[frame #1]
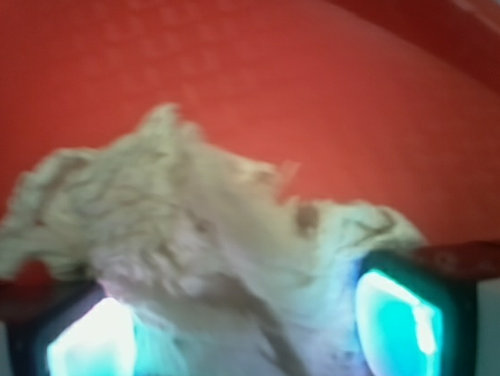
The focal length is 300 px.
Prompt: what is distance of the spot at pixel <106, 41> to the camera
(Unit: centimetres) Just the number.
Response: 9.5

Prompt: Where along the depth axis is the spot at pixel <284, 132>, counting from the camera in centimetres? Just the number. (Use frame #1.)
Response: 9.3

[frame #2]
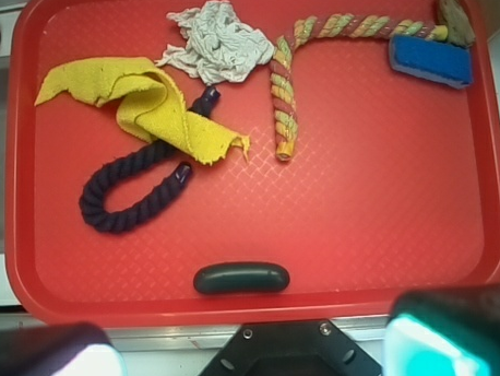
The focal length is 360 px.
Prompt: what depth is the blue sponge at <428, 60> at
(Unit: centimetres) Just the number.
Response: 30.3

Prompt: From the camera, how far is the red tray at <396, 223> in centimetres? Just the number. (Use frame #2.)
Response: 29.3

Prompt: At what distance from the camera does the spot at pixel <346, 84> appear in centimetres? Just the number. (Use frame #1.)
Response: 9.6

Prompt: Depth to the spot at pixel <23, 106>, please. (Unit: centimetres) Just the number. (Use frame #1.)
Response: 8.9

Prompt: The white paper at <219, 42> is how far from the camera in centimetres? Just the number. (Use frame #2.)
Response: 31.3

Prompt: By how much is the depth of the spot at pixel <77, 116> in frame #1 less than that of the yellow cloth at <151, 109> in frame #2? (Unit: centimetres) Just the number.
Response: 19.2

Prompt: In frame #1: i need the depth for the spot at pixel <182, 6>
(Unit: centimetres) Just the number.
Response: 9.7

